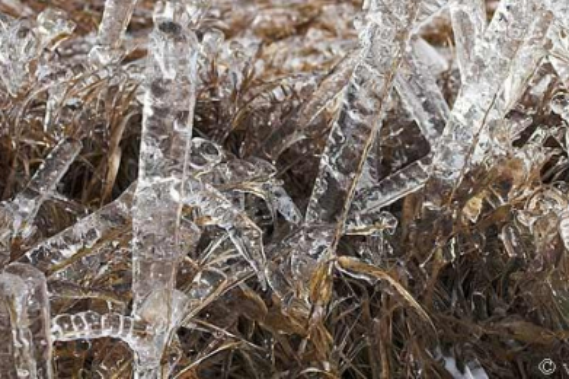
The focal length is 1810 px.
Prompt: which one closer to camera, the spot at <521, 161> or the ice shard at <163, 178>? Tell me briefly.
Response: The ice shard at <163, 178>.

Prompt: If you measured from the camera, would the spot at <108, 247> or the spot at <150, 174> be closer? Tell me briefly.
Response: The spot at <150, 174>, it seems.

Prompt: Camera-to-spot at <278, 276> range, in centimetres? Tell me briefly.
Response: Estimated at 71.1cm.

